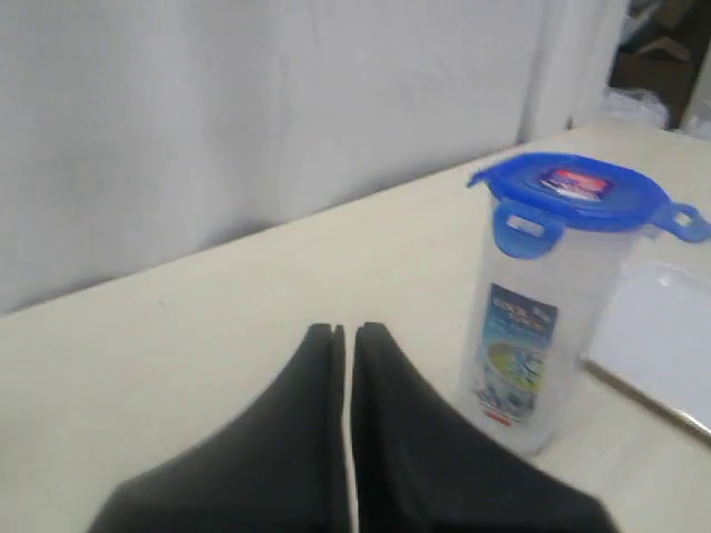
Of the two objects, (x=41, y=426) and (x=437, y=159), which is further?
(x=437, y=159)

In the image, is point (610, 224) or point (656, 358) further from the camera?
point (656, 358)

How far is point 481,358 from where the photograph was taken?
325 mm

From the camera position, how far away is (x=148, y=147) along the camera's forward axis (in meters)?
0.478

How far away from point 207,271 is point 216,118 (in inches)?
5.66

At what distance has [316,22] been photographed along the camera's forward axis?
21.26 inches

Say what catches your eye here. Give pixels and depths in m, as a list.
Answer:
- container [533,344]: 0.300 m

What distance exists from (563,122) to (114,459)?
33.54 inches

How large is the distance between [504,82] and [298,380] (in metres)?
0.791

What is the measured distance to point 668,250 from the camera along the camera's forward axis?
0.584 metres

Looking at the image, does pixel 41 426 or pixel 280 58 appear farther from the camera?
pixel 280 58

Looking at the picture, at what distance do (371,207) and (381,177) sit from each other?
2.70 inches

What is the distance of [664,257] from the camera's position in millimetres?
572

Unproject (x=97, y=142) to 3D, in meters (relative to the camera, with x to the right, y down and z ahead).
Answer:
(-0.208, -0.080, 0.447)

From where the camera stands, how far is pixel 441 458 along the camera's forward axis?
6.6 centimetres

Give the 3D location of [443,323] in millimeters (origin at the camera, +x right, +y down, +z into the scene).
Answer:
(76, 69, 460)

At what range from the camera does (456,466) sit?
0.064 metres

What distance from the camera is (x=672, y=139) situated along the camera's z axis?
921 millimetres
